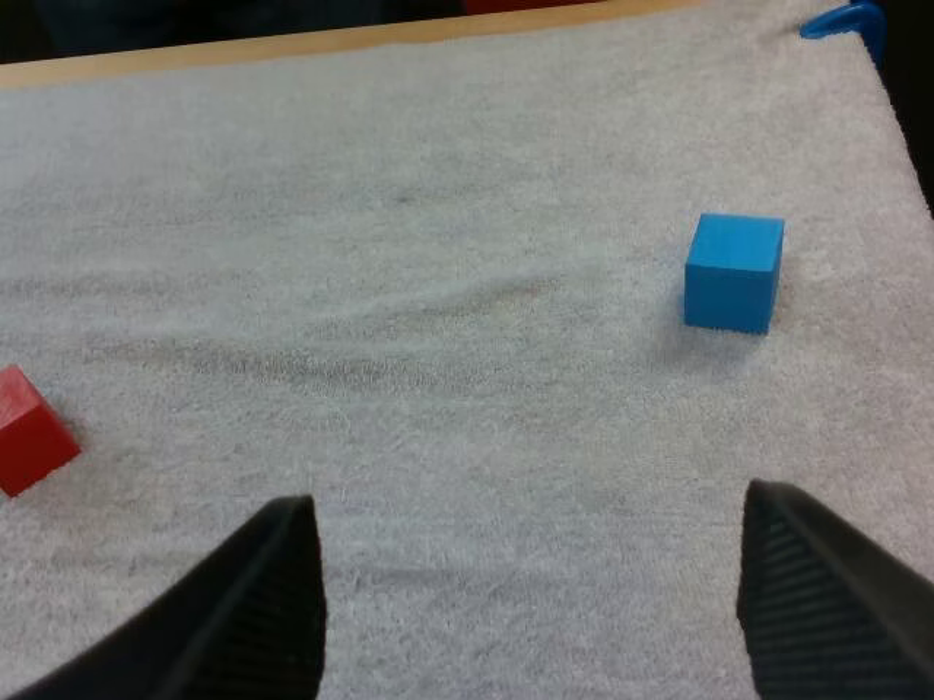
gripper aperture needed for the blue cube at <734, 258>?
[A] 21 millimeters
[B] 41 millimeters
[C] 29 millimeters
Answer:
B
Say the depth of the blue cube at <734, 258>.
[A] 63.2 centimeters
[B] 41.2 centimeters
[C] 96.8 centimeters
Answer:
B
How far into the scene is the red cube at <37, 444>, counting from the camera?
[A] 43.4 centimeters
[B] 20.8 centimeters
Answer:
A
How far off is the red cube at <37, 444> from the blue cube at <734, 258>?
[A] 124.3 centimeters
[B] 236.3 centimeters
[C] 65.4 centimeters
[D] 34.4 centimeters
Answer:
D
